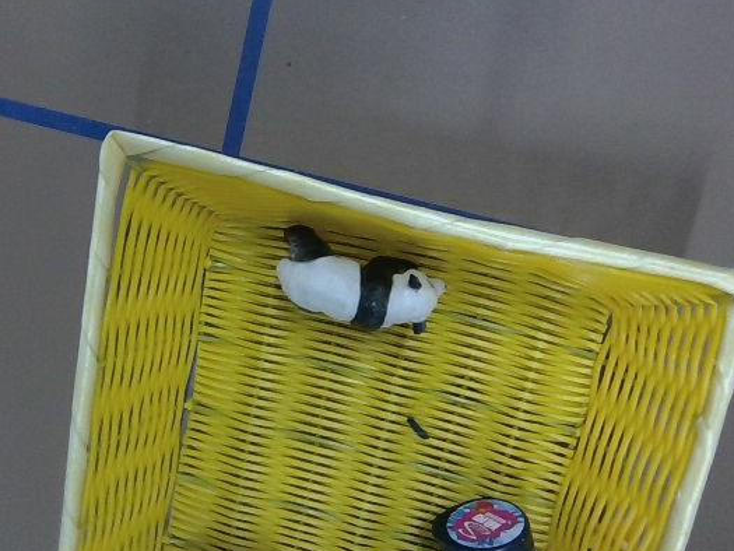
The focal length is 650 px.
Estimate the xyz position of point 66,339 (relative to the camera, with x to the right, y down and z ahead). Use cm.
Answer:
(-17.5, 3.7, 36.8)

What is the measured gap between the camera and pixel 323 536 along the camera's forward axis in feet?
1.237

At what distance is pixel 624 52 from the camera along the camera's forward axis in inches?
12.83

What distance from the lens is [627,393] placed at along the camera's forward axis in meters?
0.325

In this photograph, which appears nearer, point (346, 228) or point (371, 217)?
point (371, 217)

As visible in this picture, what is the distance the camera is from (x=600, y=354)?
33.8 cm

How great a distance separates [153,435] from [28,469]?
10.2 cm

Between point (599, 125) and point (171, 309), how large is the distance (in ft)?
0.788

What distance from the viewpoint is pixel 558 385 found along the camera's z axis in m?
0.349

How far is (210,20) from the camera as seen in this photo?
1.090ft

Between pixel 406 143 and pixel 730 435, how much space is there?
9.40 inches

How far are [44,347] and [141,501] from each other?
10.7 cm

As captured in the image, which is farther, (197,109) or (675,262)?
(197,109)

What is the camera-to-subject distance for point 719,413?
0.284 metres

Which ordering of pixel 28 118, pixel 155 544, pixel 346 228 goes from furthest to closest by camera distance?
pixel 155 544, pixel 28 118, pixel 346 228

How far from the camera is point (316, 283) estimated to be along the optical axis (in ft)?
1.006

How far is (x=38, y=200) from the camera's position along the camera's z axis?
35.4 cm

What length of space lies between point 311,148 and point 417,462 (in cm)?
18.5

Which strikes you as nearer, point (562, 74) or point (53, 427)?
point (562, 74)

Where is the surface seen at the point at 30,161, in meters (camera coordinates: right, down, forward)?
(-0.187, -0.063, 0.350)

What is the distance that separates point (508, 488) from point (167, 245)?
22.8 centimetres

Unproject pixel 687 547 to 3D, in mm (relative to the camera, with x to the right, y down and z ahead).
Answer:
(183, 156, 377)

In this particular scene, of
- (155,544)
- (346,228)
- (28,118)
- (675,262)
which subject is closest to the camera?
(675,262)
